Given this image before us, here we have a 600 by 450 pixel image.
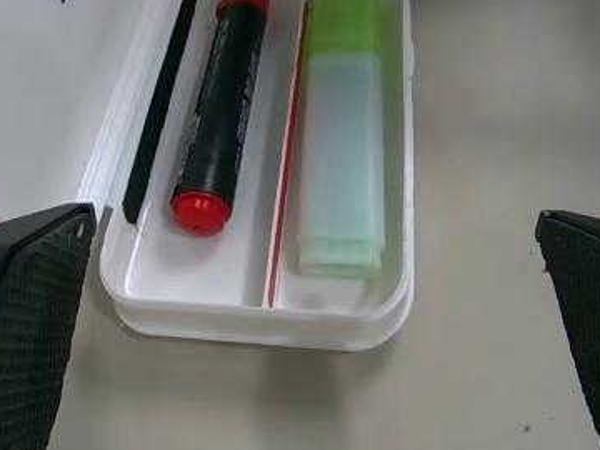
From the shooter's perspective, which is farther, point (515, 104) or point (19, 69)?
point (515, 104)

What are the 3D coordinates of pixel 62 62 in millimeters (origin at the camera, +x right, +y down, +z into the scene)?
(-59, -40, 157)

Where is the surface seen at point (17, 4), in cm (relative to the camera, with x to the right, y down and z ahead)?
(-6.2, -4.9, 13.8)

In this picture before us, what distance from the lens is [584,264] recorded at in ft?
0.305

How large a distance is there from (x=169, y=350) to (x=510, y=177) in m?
0.109

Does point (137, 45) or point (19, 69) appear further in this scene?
point (137, 45)

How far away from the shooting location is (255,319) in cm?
16.0

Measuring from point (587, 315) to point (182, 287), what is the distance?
110 millimetres

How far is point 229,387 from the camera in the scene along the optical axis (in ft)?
0.559

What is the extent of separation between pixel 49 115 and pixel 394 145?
0.092 metres

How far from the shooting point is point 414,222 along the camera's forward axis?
0.188 m

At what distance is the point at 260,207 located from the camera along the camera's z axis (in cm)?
19.1

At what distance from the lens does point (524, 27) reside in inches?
8.86

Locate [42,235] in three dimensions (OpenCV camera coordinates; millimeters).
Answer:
(-34, 1, 85)

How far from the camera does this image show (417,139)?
0.205m

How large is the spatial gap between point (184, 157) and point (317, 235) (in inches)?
1.76

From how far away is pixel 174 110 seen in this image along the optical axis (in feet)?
0.655

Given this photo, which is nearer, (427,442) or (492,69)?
(427,442)

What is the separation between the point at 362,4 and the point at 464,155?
59 mm

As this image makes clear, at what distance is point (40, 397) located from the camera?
8.0cm
